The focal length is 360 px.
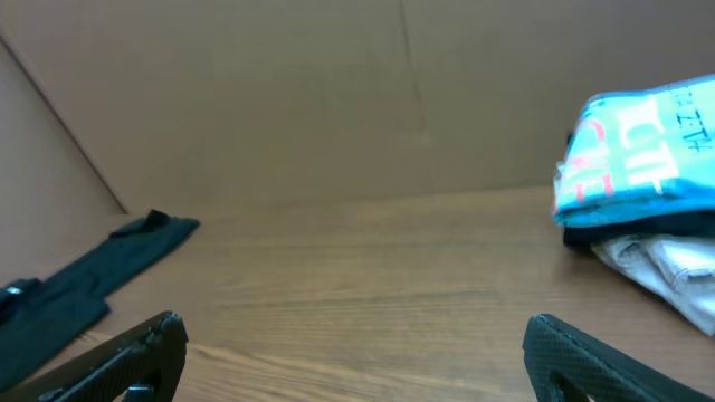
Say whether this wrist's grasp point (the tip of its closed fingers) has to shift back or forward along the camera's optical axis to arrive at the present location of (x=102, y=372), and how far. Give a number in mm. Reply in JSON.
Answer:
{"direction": "back", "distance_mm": 30}

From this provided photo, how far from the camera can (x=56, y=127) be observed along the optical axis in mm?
885

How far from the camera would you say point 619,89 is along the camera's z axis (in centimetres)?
47.6

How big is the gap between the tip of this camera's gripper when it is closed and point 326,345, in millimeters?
311

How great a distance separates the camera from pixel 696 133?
0.30 meters

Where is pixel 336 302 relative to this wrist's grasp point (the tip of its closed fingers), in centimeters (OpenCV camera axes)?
(-2.1, 9.0, 34.6)

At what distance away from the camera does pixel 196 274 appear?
0.59m

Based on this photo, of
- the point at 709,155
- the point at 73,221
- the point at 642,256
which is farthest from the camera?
the point at 73,221

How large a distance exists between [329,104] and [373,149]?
0.354 feet

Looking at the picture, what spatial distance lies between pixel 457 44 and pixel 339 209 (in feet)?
1.12

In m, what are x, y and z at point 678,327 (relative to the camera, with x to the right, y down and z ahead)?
(0.272, 0.108, 0.301)

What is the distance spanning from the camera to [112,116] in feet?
2.60

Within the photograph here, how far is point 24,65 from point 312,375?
0.95m

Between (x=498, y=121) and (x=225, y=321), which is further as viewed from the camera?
(x=498, y=121)

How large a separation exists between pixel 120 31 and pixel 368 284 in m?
0.65

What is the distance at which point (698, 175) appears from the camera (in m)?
0.28

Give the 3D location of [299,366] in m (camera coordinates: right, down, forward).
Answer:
(-0.055, 0.169, 0.365)

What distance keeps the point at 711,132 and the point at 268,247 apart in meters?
0.55

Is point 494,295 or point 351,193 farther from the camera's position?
point 351,193

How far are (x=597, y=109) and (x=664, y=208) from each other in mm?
154

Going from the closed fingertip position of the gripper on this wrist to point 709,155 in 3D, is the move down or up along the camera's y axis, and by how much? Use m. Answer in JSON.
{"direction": "up", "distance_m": 0.069}

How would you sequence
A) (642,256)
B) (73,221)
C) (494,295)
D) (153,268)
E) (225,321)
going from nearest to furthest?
(642,256), (494,295), (225,321), (153,268), (73,221)

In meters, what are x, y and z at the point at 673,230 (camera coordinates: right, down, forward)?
(0.267, 0.026, 0.301)

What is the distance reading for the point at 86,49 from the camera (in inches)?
28.18

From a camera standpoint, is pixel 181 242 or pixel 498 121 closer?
pixel 498 121

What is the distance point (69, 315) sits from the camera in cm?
54.9

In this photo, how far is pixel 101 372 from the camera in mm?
65
